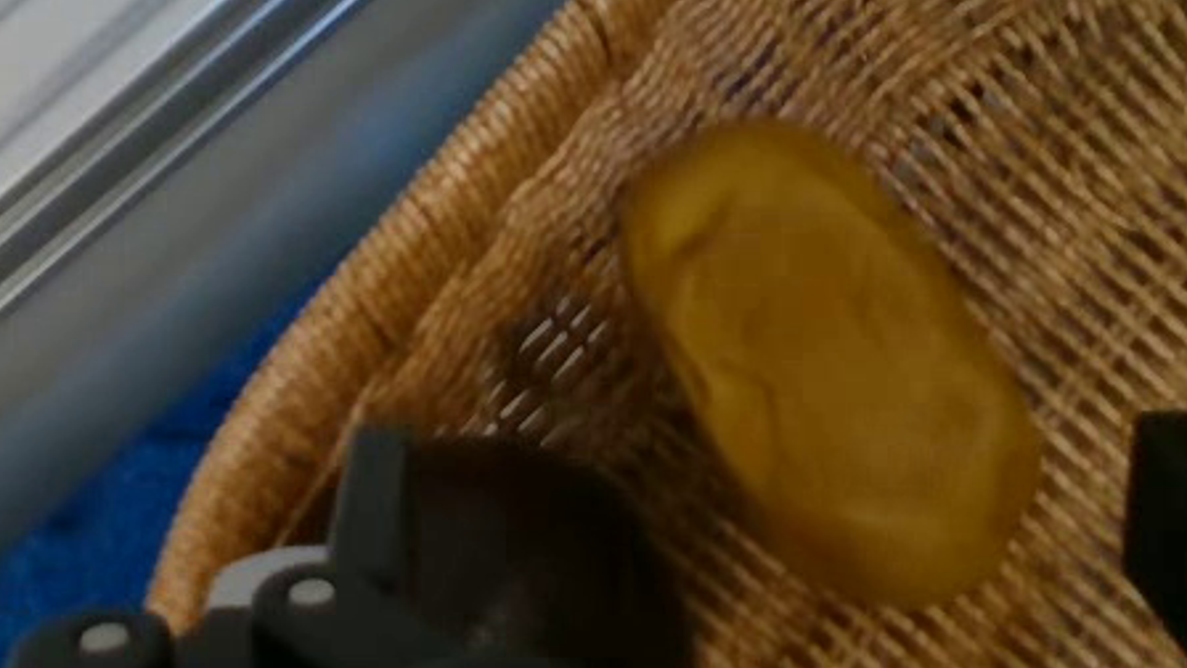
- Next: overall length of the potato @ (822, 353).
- approximately 90 mm
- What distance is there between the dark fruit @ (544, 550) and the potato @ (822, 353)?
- approximately 57 mm
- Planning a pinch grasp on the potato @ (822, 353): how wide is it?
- approximately 50 mm
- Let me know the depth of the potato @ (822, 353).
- approximately 270 mm
